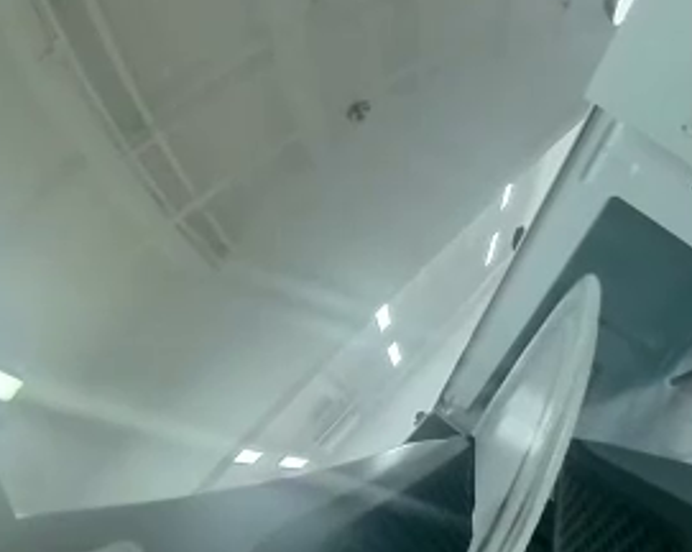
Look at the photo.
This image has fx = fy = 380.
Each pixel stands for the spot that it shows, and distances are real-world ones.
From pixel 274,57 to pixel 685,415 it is 2.8 m.
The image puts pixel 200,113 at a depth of 2.4 m.
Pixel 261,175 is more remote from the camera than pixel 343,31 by 0.4 m.
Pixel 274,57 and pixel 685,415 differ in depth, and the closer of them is pixel 685,415.
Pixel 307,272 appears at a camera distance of 3.2 m.
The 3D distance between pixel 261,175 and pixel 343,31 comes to 1.1 m.
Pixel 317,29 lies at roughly 2.4 m from the camera.
